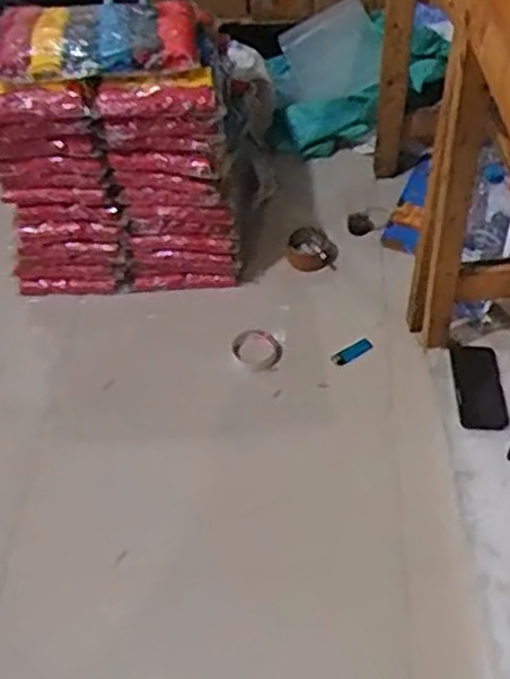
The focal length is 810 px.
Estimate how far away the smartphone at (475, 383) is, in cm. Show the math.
Edge pixels: (471, 346), (486, 431)
Physical span parallel to the image plane ≈ 14.9 cm
Span in pixels = √((486 − 471)² + (431 − 346)²) = 86 px
Depth = focal length × physical span ÷ span in pixels = 810 × 14.9 ÷ 86 = 140.3 cm
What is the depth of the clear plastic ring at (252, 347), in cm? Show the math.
Edge pixels: (231, 350), (283, 350)
Physical span parallel to the image plane ≈ 9.7 cm
Span in pixels = 283 − 231 = 52 px
Depth = focal length × physical span ÷ span in pixels = 810 × 9.7 ÷ 52 = 151.1 cm
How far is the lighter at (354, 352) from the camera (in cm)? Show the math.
Edge pixels: (333, 363), (371, 342)
Physical span parallel to the image plane ≈ 8.0 cm
Span in pixels = √((371 − 333)² + (363 − 342)²) = 43 px
Depth = focal length × physical span ÷ span in pixels = 810 × 8.0 ÷ 43 = 150.7 cm
